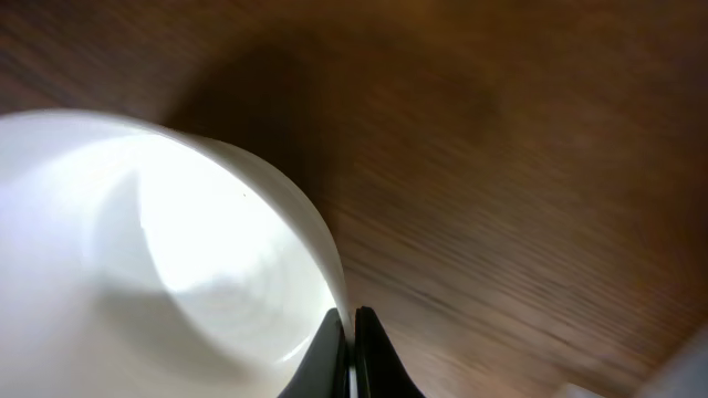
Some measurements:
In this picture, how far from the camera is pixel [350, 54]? 10.9 centimeters.
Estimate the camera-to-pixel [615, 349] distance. 13.9 centimeters.
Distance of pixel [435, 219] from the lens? 12.4 centimeters.
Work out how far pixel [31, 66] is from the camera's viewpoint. 11.3 centimeters.
